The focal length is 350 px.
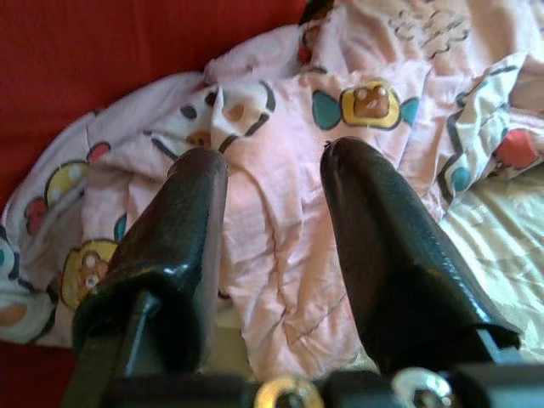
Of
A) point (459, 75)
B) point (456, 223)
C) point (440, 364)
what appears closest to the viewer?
point (440, 364)

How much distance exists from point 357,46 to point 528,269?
1.365 feet

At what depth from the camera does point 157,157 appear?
368 millimetres

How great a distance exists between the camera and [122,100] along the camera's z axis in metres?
0.447

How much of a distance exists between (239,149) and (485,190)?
327mm

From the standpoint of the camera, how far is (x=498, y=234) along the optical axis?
0.399 m

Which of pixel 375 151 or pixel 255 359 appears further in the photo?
pixel 255 359

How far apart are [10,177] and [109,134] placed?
0.116 meters

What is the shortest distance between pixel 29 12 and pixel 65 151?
0.154 meters

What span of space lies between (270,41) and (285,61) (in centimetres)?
4.6

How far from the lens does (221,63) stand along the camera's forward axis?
46.6cm

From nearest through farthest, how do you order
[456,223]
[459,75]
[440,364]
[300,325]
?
[440,364] < [300,325] < [456,223] < [459,75]

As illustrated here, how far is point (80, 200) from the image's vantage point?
1.257ft

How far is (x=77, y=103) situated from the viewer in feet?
1.310

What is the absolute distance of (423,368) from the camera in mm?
73

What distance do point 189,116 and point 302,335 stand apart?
26.3 centimetres

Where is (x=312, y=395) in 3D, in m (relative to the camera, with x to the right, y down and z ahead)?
(0.007, 0.031, 0.053)

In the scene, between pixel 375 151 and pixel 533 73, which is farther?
pixel 533 73

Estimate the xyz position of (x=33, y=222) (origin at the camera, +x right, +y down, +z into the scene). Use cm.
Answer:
(-26.4, 2.4, 37.6)

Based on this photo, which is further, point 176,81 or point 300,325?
point 176,81

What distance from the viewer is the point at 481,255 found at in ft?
1.262

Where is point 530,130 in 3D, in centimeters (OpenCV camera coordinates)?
(32.7, -8.8, 41.8)

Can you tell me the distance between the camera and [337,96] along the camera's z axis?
1.336 feet
